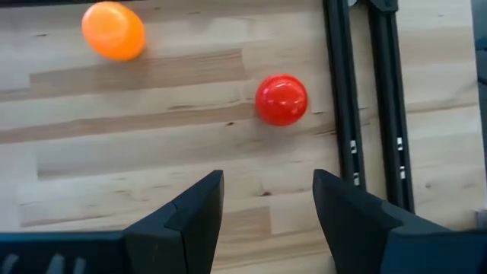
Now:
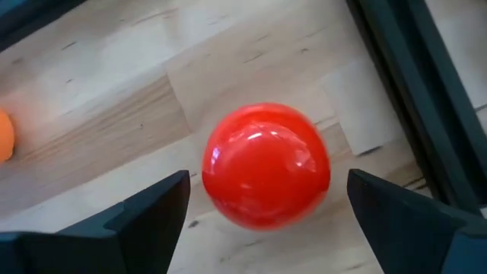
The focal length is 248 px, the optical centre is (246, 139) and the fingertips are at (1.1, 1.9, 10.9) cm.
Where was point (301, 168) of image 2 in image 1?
[299, 101]
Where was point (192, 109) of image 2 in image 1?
[249, 68]
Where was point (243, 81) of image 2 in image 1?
[276, 65]
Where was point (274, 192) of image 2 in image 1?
[287, 107]
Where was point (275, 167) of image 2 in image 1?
[290, 97]
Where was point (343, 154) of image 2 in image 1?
[308, 111]
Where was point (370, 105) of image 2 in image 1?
[324, 94]
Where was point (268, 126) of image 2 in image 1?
[292, 82]
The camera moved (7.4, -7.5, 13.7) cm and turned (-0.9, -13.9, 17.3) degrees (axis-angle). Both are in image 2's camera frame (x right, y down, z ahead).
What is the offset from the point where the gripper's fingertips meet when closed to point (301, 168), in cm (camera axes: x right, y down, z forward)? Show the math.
Same point in image 1: (299, 101)
Lens distortion: small
With the camera's turn undone = (299, 101) rotated by (0.9, 13.9, -17.3) degrees = (350, 69)
Shift in y = 69 − 168 = -99 px
Pixels from centre = 69 − 139 = -70 px
Depth = (focal length × move down − pixels from centre × move ahead) ÷ shift = (248 × (-7.5) − (-70) × 13.7) ÷ (-99) = (-1860 − (-959)) ÷ (-99) = -901 ÷ (-99) = 9.1 cm
Right of the camera = (x − centre x) × depth ÷ focal length = (301 − 246) × 9.1 ÷ 248 = 2.0 cm
Down from the camera = (y − centre y) × depth ÷ focal length = (168 − 139) × 9.1 ÷ 248 = 1.1 cm
From the fingertips = (right, down, depth) − fingertips = (2.0, 1.1, 9.1) − (1.1, 1.9, 10.9) = (0.9, -0.8, -1.8) cm
If I closed now, would that point be between the fingertips? maybe
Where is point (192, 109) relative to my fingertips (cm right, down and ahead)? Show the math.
Same point in image 1: (249, 68)
Lens distortion: small
With the camera's turn undone = (249, 68) rotated by (0.9, 13.9, -17.3) degrees = (287, 55)
Shift in x = 287 − 192 = 95 px
Pixels from centre = 287 − 246 = 41 px
Depth = (focal length × move right − pixels from centre × move ahead) ÷ shift = (248 × 7.4 − 41 × 13.7) ÷ 95 = (1835.2 − 561.7) ÷ 95 = 1273.5 ÷ 95 = 13.4 cm
Right of the camera = (x − centre x) × depth ÷ focal length = (192 − 246) × 13.4 ÷ 248 = -2.9 cm
Down from the camera = (y − centre y) × depth ÷ focal length = (109 − 139) × 13.4 ÷ 248 = -1.6 cm
From the fingertips = (right, down, depth) − fingertips = (-2.9, -1.6, 13.4) − (1.1, 1.9, 10.9) = (-4.0, -3.5, 2.5) cm
If I closed now, would that point be between the fingertips? no
